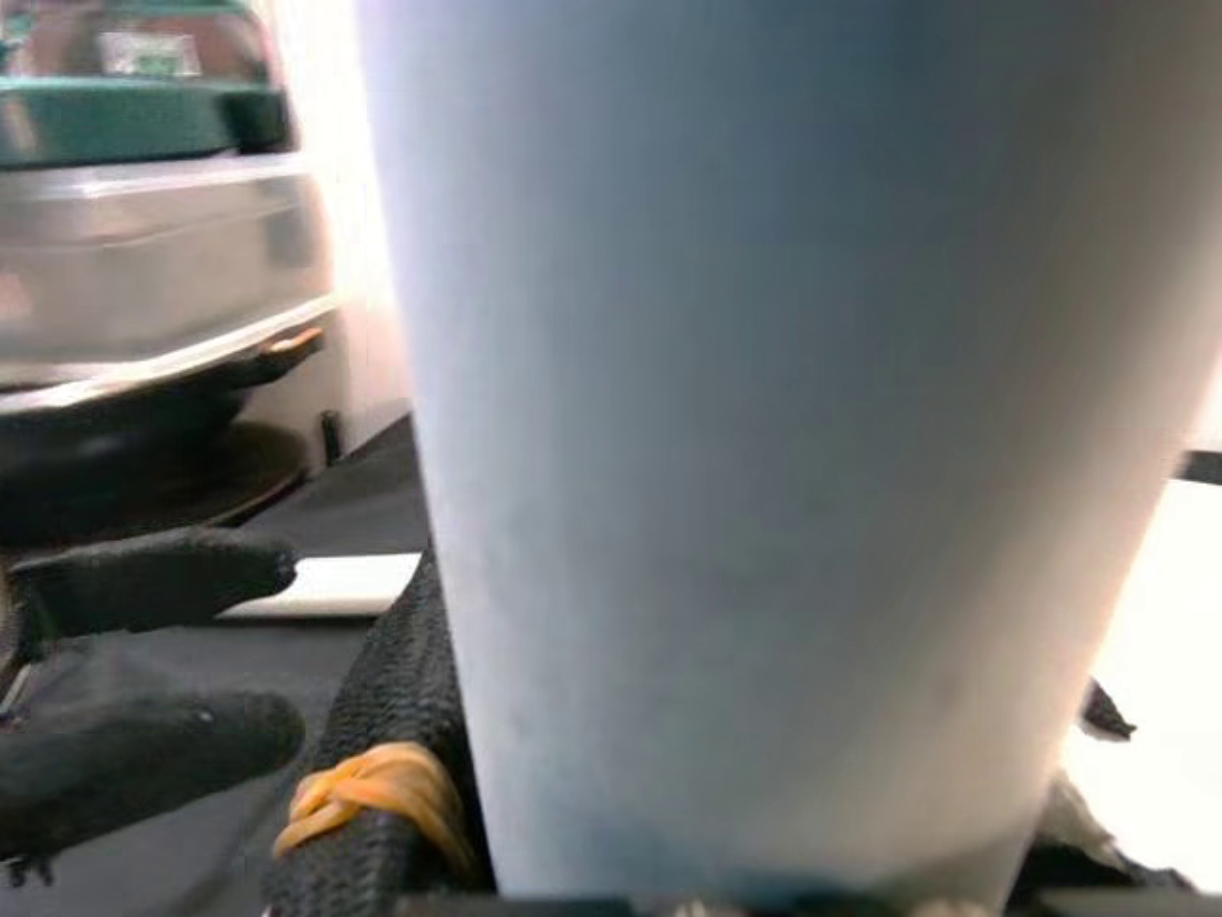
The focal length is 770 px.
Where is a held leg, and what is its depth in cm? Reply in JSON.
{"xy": [762, 423], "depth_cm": 4.3}
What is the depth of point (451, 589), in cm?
6.2
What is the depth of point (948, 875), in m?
0.060
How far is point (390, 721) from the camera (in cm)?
6.7
